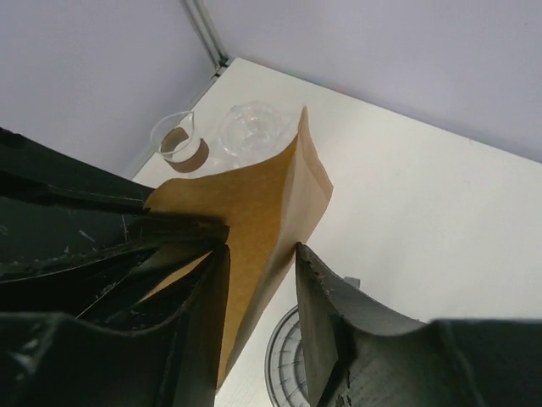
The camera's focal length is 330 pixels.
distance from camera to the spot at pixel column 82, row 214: 84 mm
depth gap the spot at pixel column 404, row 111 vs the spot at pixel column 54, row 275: 468 mm
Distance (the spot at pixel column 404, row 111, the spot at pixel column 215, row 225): 523 mm
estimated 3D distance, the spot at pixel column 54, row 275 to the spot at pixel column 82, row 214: 19 mm
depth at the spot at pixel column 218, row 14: 644 mm
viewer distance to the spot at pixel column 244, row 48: 691 mm
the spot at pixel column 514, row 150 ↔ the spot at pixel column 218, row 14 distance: 570 mm
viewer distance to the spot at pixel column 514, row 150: 484 mm
